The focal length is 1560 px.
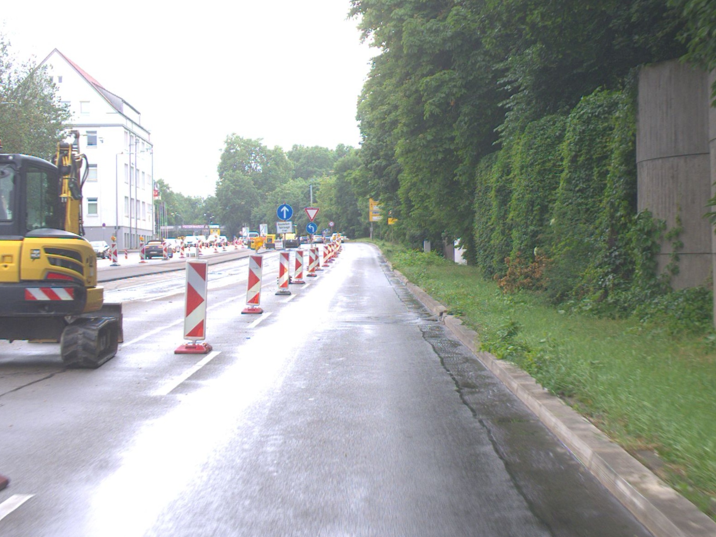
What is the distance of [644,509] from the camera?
8546mm

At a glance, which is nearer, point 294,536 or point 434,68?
point 294,536

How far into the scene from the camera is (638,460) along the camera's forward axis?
396 inches

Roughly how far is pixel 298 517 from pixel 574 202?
24.4 meters

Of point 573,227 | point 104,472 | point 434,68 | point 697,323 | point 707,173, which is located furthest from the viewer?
point 434,68

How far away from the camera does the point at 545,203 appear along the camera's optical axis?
36.7 metres

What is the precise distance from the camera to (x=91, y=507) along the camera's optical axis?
9019 millimetres

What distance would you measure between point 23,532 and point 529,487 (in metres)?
3.16

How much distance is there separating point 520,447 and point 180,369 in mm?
7392

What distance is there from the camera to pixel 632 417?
11.2 metres

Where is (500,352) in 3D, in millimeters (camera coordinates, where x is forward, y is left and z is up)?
(19525, -1783, -1037)

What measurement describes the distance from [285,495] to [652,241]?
53.7 feet

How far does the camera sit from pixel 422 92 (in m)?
52.6

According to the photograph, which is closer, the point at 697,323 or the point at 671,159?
the point at 697,323

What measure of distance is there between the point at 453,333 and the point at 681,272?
3.81 m

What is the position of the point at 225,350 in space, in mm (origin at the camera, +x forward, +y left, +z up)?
(21435, 1818, -1109)

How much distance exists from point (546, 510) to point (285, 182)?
48949mm

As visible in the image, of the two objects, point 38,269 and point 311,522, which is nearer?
point 311,522

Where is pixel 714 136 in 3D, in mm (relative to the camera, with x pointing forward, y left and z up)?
(23774, -5437, 1991)

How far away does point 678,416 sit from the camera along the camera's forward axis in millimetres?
10690

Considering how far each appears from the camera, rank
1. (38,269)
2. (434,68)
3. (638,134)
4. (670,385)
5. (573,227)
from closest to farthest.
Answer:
(670,385) < (38,269) < (638,134) < (573,227) < (434,68)

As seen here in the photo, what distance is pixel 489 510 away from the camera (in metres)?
8.95

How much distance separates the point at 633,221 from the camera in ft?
87.9
